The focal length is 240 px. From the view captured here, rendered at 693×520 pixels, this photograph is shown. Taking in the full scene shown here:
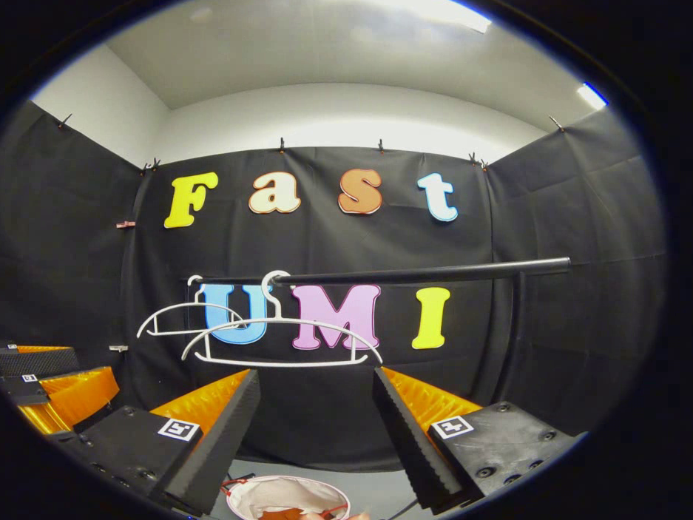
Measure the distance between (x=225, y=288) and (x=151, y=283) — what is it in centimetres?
40.9

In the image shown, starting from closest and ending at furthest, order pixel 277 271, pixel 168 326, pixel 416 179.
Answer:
pixel 277 271 < pixel 168 326 < pixel 416 179

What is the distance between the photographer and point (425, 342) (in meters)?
0.932

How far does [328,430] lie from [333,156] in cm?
152.5

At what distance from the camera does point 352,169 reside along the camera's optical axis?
1.092m

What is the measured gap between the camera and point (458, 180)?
1158 millimetres

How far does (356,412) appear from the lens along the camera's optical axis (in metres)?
0.857

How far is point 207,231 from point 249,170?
0.407 metres

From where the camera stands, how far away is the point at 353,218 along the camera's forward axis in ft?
3.392

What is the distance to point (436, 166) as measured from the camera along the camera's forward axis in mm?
1173

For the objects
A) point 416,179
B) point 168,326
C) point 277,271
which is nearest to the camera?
point 277,271

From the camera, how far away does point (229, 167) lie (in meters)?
1.016

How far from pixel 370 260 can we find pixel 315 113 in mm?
1196

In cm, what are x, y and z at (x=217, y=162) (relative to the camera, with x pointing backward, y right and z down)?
(-100.9, -66.1, -59.7)

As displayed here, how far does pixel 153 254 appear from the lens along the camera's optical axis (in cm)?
85.1

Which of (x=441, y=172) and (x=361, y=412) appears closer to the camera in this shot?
(x=361, y=412)

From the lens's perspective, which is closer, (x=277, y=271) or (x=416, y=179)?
(x=277, y=271)

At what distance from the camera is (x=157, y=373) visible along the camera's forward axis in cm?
74.8

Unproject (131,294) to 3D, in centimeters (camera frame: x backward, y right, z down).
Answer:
(-76.8, -102.2, 18.1)

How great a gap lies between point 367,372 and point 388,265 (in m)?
0.524

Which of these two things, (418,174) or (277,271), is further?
(418,174)

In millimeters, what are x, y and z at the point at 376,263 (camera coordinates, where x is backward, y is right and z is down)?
(-993, 126, 17)

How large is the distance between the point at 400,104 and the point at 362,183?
3.818 ft
